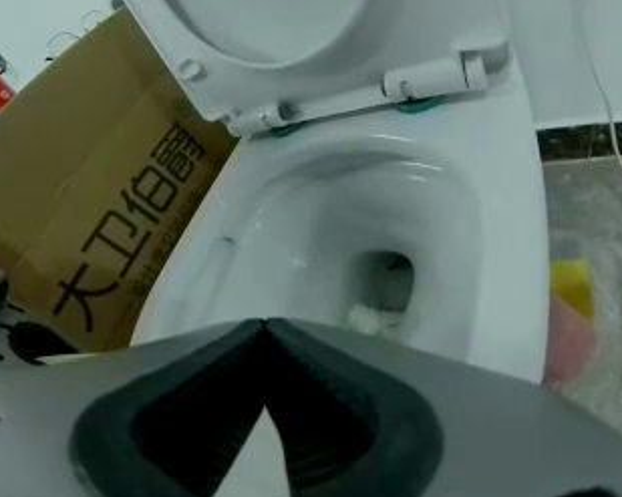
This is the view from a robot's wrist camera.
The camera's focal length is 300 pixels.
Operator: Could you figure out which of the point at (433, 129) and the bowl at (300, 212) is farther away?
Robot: the bowl at (300, 212)
